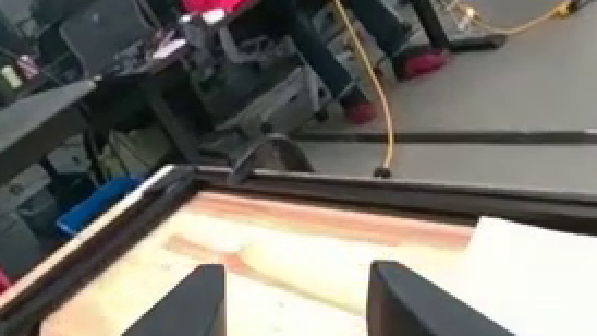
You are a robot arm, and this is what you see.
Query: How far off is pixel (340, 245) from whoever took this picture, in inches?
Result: 21.8 in
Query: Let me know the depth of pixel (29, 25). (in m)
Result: 3.556 m
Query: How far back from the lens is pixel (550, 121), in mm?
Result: 2590 mm
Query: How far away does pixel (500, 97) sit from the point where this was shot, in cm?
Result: 298.5 cm
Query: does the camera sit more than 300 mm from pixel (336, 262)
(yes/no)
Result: Yes
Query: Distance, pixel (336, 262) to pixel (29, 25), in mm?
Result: 3440 mm
